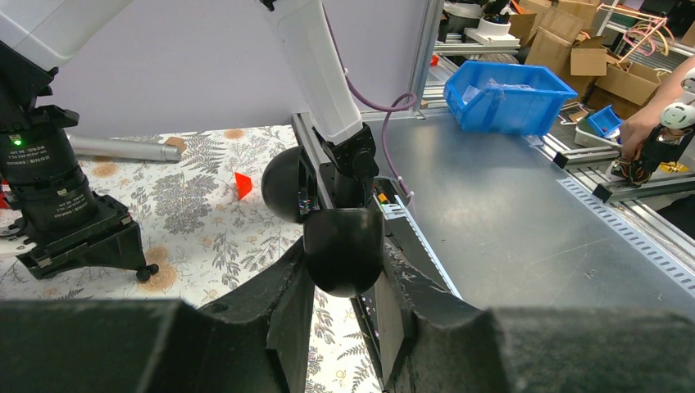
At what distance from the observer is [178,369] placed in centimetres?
3.8

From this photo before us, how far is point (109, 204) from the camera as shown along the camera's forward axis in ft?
1.29

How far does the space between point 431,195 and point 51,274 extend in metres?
0.53

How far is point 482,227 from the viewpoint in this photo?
571 millimetres

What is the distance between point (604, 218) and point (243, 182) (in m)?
0.63

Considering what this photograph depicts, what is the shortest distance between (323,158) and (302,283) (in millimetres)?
592

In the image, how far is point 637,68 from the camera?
2799 millimetres

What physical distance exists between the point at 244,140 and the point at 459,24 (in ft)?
3.34

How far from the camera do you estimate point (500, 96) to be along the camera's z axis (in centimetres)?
73.6

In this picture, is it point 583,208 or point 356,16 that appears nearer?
point 583,208

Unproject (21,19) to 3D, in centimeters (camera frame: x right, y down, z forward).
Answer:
(-23.6, -13.0, 25.2)

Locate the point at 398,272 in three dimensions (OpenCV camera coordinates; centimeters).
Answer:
(1.4, 2.1, 10.1)

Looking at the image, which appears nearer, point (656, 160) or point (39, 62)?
point (39, 62)

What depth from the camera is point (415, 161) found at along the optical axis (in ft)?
2.29

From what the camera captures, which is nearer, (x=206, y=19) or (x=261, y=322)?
(x=261, y=322)

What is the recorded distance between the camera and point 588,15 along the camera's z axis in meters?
2.73

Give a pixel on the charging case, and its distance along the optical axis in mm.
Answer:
(342,245), 94 mm

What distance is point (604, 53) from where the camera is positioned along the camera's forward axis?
263.9cm
